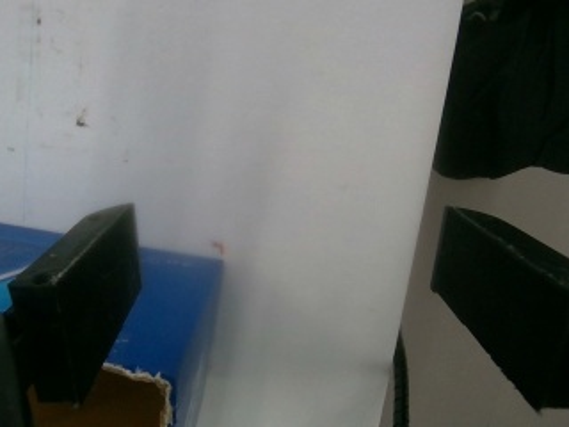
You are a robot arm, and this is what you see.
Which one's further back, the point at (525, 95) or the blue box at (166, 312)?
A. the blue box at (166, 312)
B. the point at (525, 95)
B.
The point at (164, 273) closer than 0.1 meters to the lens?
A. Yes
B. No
B.
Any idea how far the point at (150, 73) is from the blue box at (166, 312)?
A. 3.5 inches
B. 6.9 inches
B.
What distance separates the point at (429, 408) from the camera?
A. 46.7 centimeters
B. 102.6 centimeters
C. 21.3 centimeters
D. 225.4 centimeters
B.
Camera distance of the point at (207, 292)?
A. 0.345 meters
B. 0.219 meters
B.
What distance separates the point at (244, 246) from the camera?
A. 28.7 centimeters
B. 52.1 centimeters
A.
